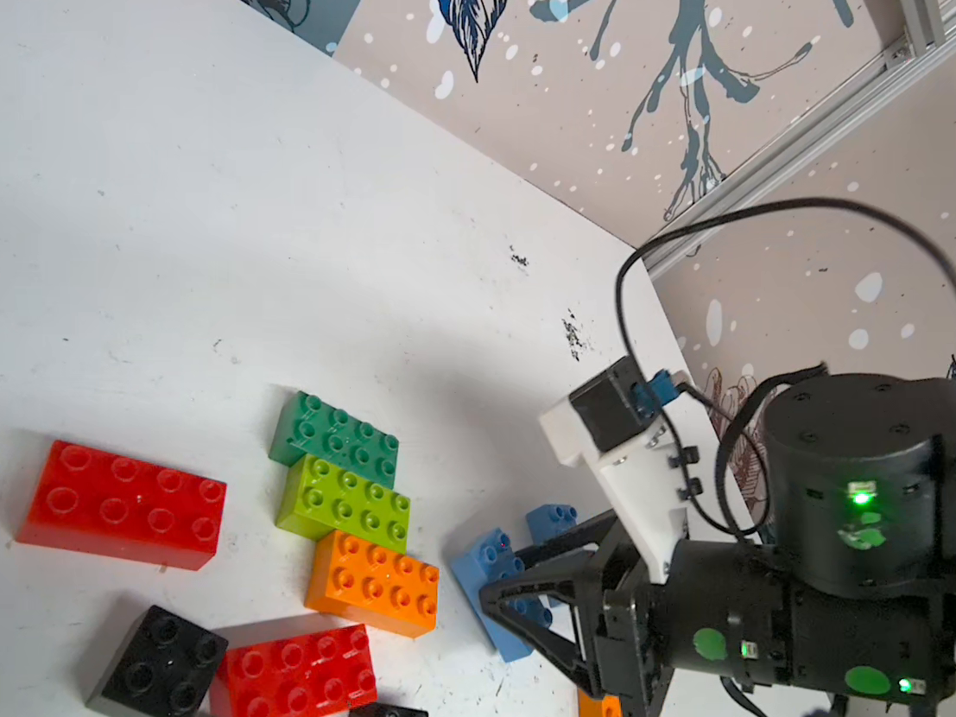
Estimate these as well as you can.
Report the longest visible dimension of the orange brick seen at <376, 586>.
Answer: 6.5 centimeters
